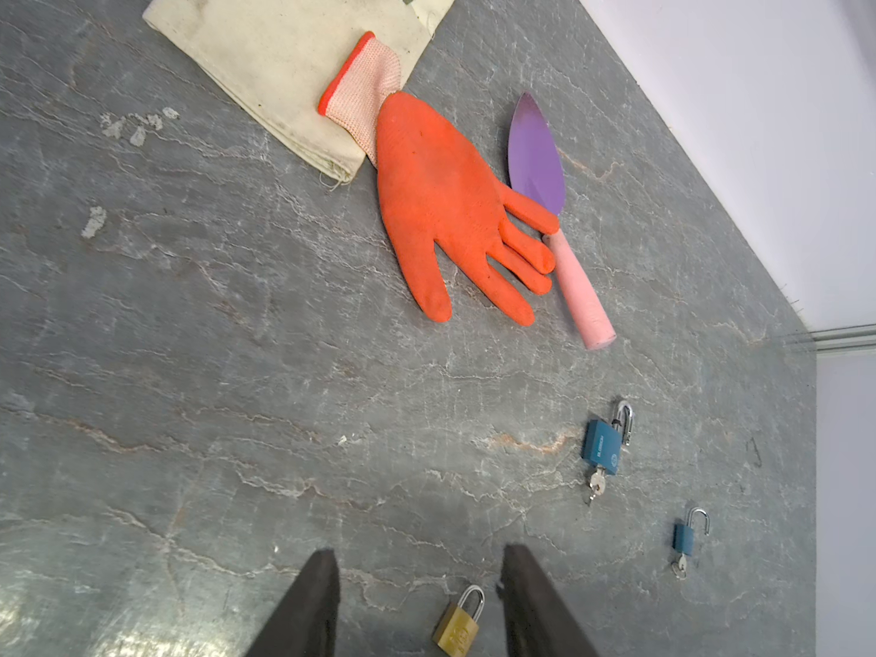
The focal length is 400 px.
Q1. in my own camera frame should I move up or down so I'm pointing straight at the small brass padlock near (x=455, y=633)
A1. down

Q2. Does the end effector need a leftward or rightward shift to align with the small brass padlock near (x=455, y=633)?
A2. right

